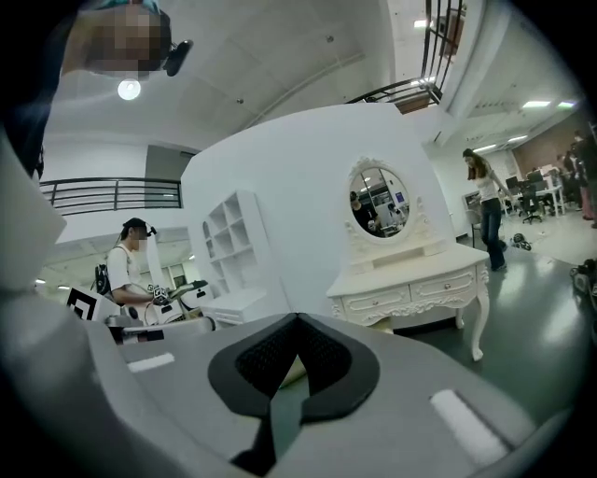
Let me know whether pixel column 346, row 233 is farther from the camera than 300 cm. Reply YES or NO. NO
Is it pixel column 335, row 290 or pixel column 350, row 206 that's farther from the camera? pixel column 350, row 206
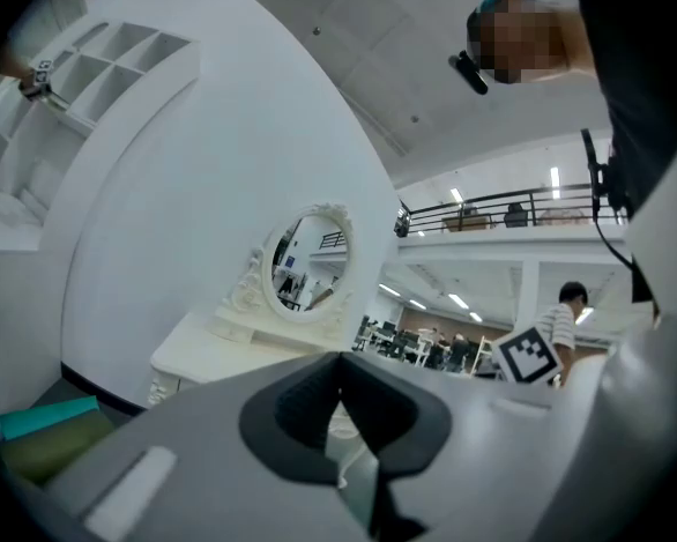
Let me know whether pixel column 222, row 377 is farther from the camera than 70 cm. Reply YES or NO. NO
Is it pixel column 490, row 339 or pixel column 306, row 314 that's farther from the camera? pixel column 490, row 339
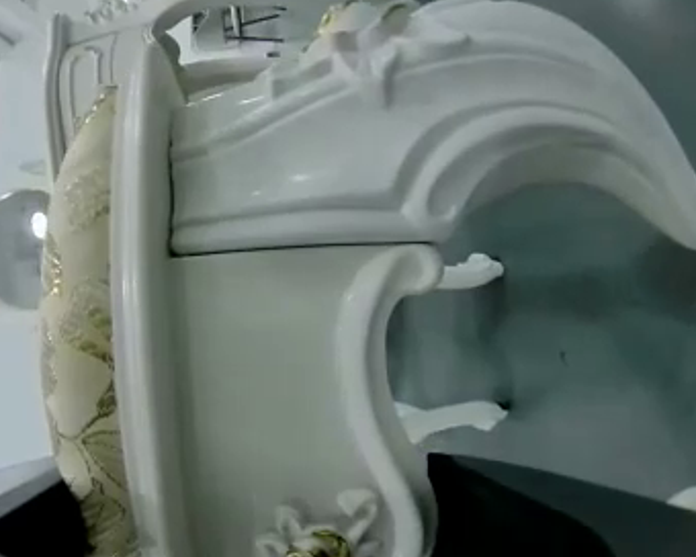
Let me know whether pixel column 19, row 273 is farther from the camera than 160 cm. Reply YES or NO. NO
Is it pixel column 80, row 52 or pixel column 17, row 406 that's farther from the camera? pixel column 17, row 406
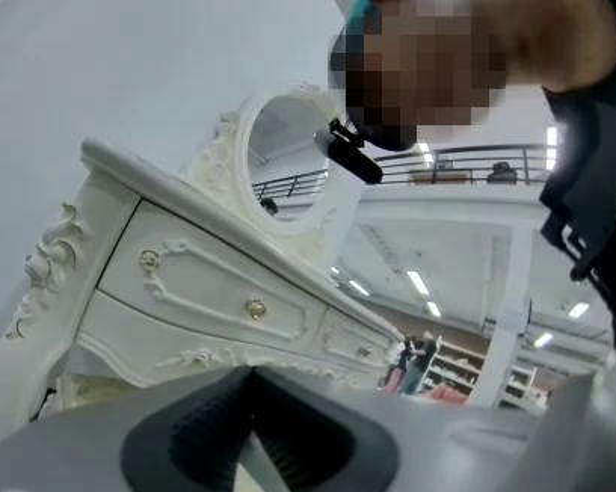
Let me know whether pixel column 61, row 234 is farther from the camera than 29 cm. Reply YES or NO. NO
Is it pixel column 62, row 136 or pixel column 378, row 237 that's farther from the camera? pixel column 378, row 237
